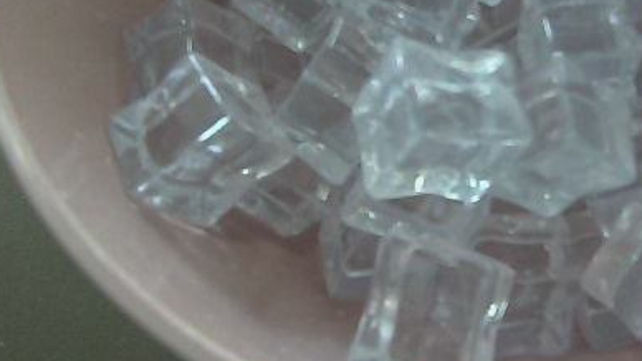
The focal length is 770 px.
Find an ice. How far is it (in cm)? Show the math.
Location: (432, 317)
Endpoints: (367, 302), (494, 338)
Span in the image = √((494 − 367)² + (338 − 302)²) = 132 px
Physical span ≈ 2.3 cm
Distance = focal length × physical span / span in the image = 770 × 2.3 / 132 = 13.4 cm
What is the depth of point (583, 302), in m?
0.148
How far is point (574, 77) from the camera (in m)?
0.144
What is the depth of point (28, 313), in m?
0.198
